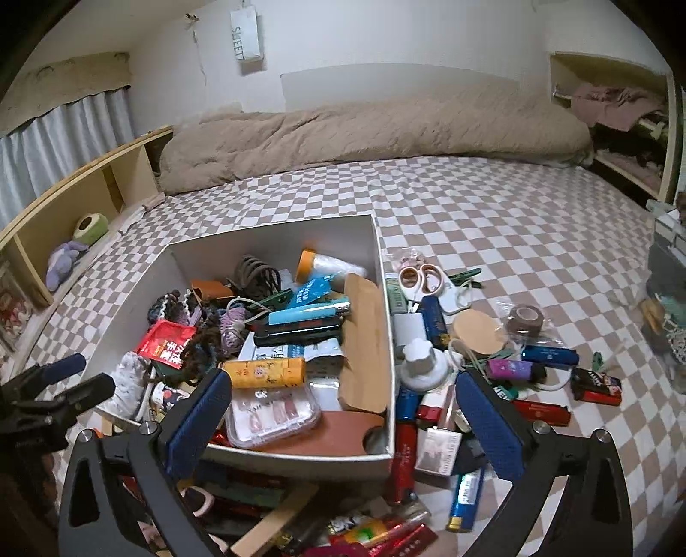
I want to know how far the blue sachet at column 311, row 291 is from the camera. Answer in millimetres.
270 millimetres

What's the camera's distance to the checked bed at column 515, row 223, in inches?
18.4 inches

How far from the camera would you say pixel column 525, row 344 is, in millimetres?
256 millimetres

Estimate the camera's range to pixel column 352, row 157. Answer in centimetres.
84.8 centimetres

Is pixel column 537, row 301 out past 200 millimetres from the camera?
Yep

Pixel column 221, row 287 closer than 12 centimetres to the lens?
Nope

